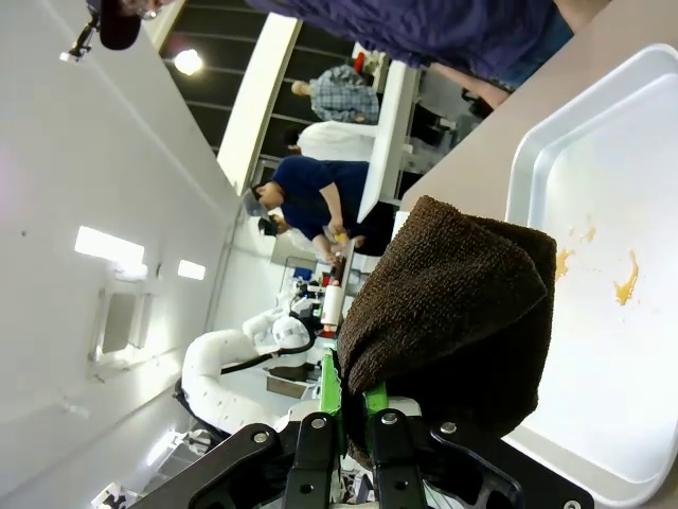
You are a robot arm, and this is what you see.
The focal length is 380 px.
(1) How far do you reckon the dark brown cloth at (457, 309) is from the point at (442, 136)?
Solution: 3.84 m.
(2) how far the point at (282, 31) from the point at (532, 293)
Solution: 5.75 m.
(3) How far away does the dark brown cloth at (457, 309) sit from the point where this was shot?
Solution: 0.11 m.
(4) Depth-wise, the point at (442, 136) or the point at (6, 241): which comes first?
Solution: The point at (6, 241).
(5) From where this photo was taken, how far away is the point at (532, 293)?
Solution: 0.11 m.
